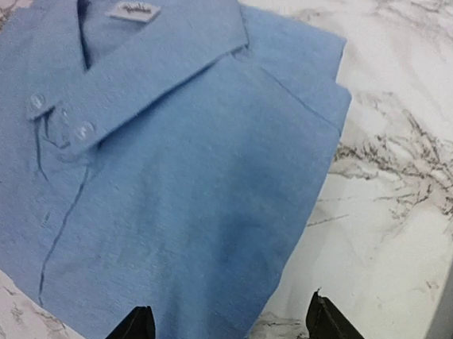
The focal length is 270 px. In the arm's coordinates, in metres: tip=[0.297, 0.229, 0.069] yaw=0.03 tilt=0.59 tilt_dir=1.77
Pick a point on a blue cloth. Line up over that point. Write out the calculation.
Blue cloth: at (152, 156)
Where the gripper would land: (231, 297)
Gap right in the picture ≈ -0.038 m
Gap up in the picture ≈ 0.070 m
Picture right, in the arm's axes = (cos(yaw), sin(yaw)) = (cos(0.03), sin(0.03)) = (1.000, 0.030)
Picture up, in the arm's axes = (-sin(yaw), cos(yaw)) = (-0.030, 1.000)
Move = gap right · picture right + gap up · picture up = -0.038 · (1.000, 0.030) + 0.070 · (-0.030, 1.000) = (-0.040, 0.069) m
Goal = tip + move = (0.297, 0.229) + (-0.040, 0.069) = (0.257, 0.298) m
Length of the move = √((-0.040)² + 0.069²) = 0.080 m
Lined up before the move (within 0.02 m)? 0.080 ≥ 0.02, so no
